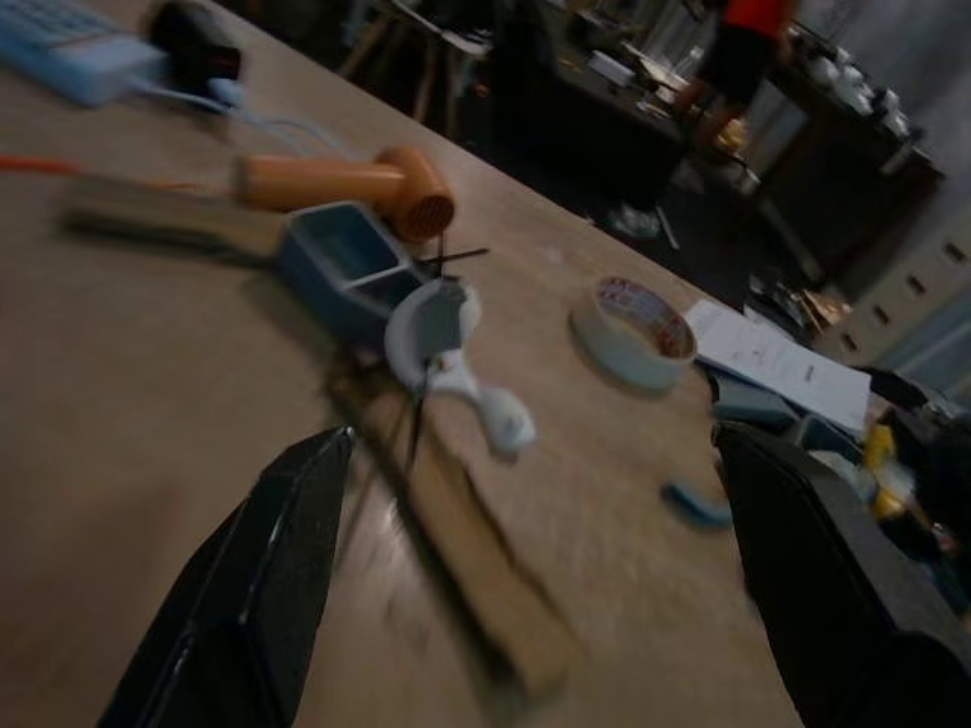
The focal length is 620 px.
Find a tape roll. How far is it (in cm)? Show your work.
Location: (631, 342)
Edges: (583, 295), (680, 370)
Size in the image = sqrt((680 - 583)**2 + (370 - 295)**2) = 123 px
Real size ~ 8.9 cm
Distance = focal length * real size / size in the image = 620 * 8.9 / 123 = 44.9 cm
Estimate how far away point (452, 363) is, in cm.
36.4
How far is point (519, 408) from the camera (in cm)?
34.0
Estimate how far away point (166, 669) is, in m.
0.059
